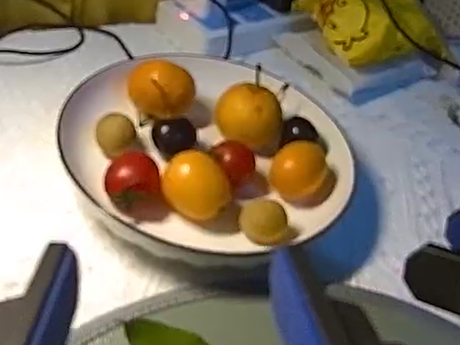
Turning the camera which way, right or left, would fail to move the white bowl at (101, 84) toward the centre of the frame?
Right
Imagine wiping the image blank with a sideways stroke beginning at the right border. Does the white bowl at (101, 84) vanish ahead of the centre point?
No
